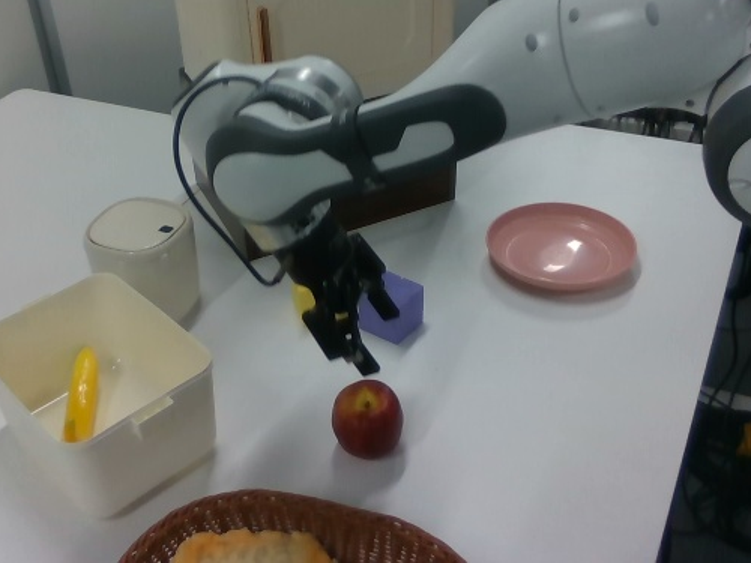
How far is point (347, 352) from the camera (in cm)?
90.0
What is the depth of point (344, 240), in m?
0.92
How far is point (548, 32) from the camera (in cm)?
64.9
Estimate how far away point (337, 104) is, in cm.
80.1
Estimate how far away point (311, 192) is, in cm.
73.8
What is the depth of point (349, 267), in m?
0.96
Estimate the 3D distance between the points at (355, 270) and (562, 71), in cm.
36.3
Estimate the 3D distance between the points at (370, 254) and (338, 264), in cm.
9.8
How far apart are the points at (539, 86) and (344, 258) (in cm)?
31.4
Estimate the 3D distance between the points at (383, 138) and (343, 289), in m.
0.28
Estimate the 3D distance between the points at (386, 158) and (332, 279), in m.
0.25
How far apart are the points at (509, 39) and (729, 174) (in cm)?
17.5
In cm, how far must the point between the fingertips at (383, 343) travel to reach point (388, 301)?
4.9
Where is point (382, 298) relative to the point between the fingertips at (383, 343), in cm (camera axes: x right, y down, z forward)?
0.1, -4.6, 2.3
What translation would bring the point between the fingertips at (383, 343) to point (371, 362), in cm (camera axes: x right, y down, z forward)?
-1.8, 1.2, -4.8
